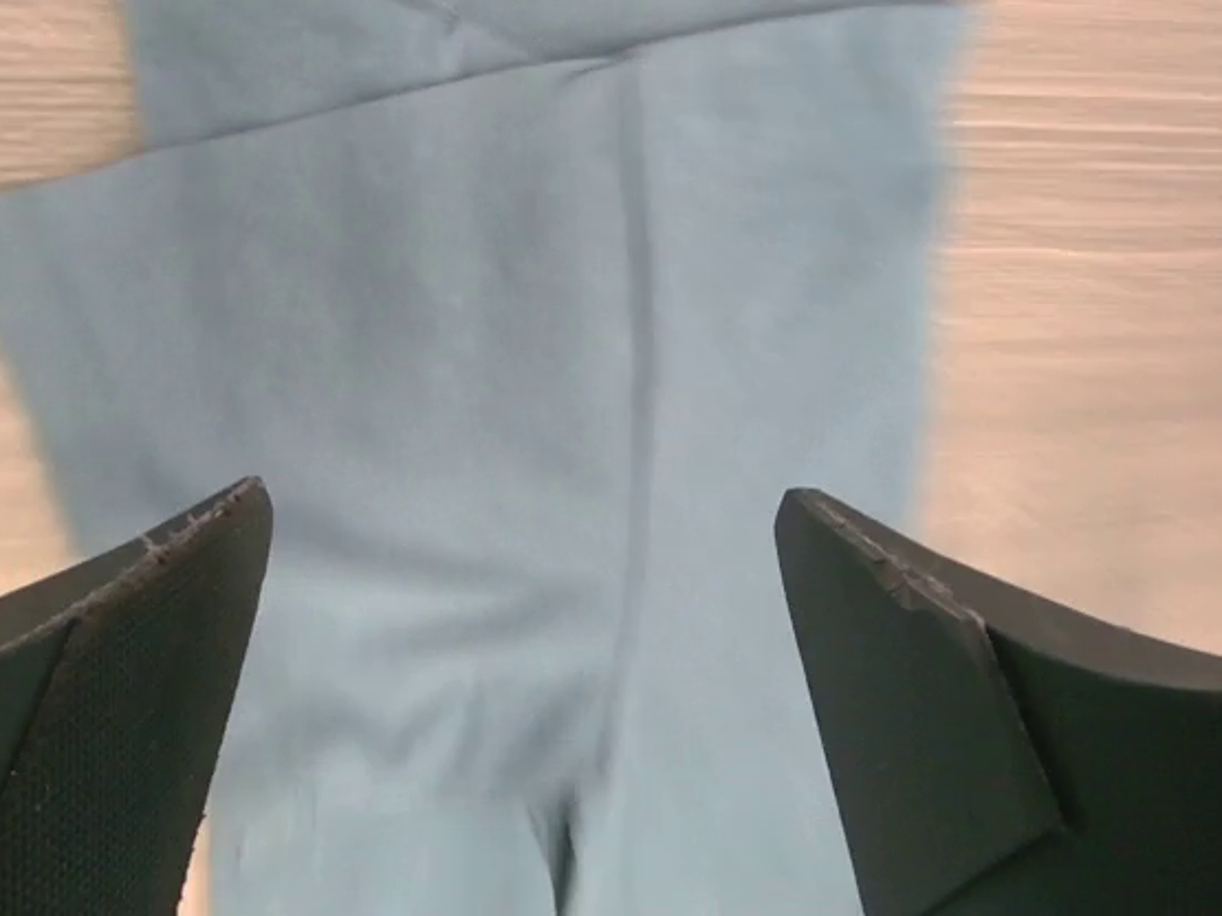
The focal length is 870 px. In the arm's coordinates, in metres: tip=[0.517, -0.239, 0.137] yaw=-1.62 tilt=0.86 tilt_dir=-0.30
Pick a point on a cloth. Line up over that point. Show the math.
Cloth: pixel (496, 249)
Going straight down, the gripper lands at: (426, 433)
Error right in the picture: about 0.021 m
Error up in the picture: about 0.056 m
Picture right, in the arm's axes = (cos(yaw), sin(yaw)) = (cos(-1.62), sin(-1.62)) = (-0.049, -0.999)
Picture up, in the arm's axes = (-sin(yaw), cos(yaw)) = (0.999, -0.049)
Move = error right * picture right + error up * picture up = 0.021 * (-0.049, -0.999) + 0.056 * (0.999, -0.049) = (0.055, -0.024) m
New position = tip + move = (0.517, -0.239) + (0.055, -0.024) = (0.572, -0.263) m
Distance to move = sqrt(0.055^2 + (-0.024)^2) = 0.060 m
Lined up before the move (within 0.02 m)? 0.060 >= 0.02, so no
